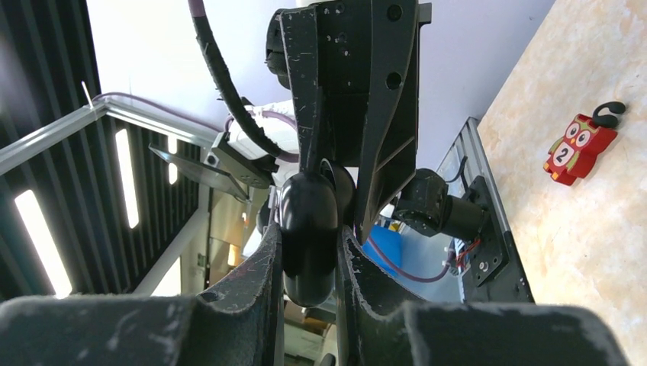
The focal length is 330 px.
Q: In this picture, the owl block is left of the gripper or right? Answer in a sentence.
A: Relative to my fingers, the owl block is on my right.
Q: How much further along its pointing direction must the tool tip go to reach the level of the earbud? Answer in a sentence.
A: The forward offset of the earbud from the gripper's fingertips along the gripper's axis is 18 cm.
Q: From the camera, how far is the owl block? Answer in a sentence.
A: From where the picture was taken, the owl block is about 34 cm away.
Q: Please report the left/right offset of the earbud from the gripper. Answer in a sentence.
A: The left-right offset of the earbud with respect to the end effector is 29 cm to the right.
